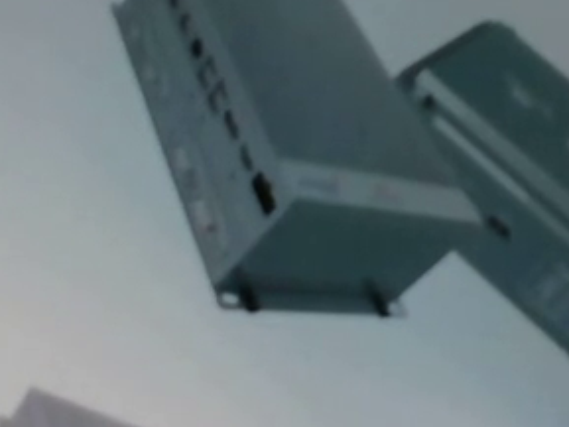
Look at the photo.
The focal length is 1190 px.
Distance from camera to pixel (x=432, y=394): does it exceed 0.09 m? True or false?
True.
